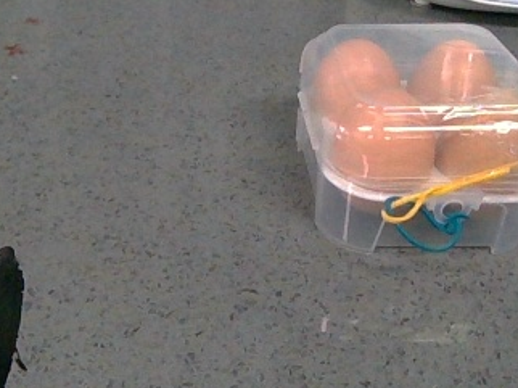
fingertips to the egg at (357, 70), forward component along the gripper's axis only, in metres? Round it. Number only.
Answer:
0.18
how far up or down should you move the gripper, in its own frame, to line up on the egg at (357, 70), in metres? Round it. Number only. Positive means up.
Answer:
-0.05
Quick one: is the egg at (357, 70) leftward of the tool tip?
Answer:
no
